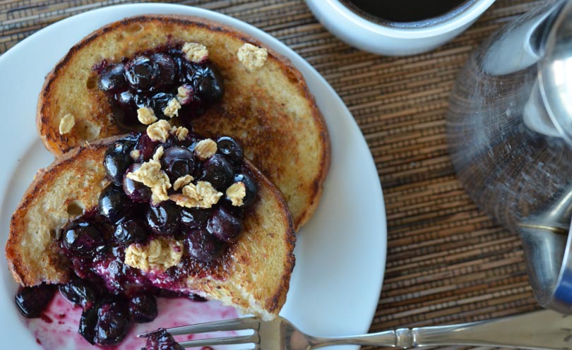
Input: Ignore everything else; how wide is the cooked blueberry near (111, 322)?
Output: Roughly 0.014 m
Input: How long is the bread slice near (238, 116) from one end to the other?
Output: Roughly 0.118 m
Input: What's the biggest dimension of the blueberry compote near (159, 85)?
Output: Roughly 0.049 m
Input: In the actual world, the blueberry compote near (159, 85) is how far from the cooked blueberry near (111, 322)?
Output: Roughly 0.101 m
